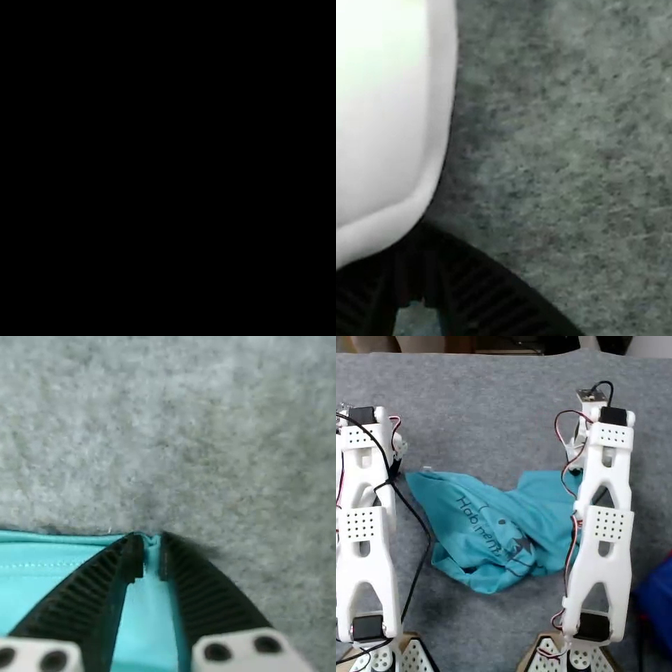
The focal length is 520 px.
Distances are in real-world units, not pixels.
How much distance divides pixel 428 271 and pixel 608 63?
57 millimetres

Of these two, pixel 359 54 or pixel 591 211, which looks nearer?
pixel 359 54

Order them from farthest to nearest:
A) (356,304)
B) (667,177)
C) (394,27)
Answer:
(667,177)
(356,304)
(394,27)

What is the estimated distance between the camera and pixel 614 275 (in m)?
0.132

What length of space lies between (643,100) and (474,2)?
41mm

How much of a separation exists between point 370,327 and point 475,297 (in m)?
0.021

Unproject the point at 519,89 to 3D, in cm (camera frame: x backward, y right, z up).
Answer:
(-10.7, 0.3, 1.6)

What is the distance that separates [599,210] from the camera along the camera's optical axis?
123mm

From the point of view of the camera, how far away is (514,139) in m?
0.112

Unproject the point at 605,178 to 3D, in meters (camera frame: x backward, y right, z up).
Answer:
(-0.119, 0.022, -0.002)

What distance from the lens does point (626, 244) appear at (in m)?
0.128

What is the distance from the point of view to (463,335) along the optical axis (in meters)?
0.093

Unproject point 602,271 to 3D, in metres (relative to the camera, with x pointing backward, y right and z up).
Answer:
(-0.131, 0.023, -0.025)

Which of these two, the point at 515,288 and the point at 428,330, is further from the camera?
the point at 428,330

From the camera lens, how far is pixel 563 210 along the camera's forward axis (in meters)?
0.121

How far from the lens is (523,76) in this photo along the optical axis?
0.106 m

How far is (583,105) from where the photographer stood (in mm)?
110

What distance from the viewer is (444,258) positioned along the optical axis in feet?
0.366

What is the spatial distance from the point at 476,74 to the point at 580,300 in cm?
6.4

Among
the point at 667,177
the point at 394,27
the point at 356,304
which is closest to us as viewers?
the point at 394,27

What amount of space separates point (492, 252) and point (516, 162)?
24 mm

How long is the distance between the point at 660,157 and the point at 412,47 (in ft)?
0.234
